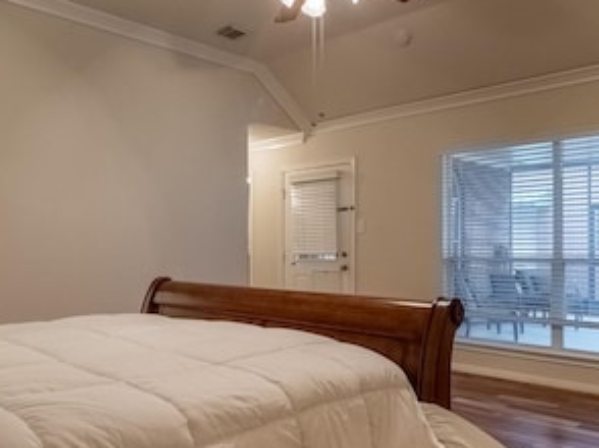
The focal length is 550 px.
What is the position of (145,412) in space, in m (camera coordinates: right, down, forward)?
(-0.31, 0.38, 1.08)

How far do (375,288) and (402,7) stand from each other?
271 centimetres

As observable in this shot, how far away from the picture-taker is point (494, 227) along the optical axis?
17.2 ft

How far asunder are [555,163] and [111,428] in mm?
4640

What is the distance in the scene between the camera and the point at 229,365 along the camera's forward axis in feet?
4.83

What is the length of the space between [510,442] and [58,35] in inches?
157

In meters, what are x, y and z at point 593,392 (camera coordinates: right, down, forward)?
(2.16, 1.28, 4.64)

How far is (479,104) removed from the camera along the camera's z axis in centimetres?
520

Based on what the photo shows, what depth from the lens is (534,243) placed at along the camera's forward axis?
5050mm

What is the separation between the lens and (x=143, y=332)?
1.96m

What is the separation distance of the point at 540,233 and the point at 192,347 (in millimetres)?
4036

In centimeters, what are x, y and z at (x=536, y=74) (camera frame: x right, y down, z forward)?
(182, -119, 483)

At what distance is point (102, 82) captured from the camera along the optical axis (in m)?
4.12

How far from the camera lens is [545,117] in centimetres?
491

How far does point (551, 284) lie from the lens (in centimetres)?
495

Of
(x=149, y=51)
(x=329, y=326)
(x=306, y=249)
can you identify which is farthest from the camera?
(x=306, y=249)

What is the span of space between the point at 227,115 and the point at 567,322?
332 cm

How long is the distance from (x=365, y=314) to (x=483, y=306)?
368cm

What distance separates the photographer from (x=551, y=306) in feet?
16.2

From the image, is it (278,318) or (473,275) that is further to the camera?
(473,275)

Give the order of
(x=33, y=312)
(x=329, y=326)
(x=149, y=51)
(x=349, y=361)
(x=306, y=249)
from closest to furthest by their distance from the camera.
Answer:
(x=349, y=361)
(x=329, y=326)
(x=33, y=312)
(x=149, y=51)
(x=306, y=249)

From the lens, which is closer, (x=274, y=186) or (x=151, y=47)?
(x=151, y=47)

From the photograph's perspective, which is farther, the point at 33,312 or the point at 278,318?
the point at 33,312
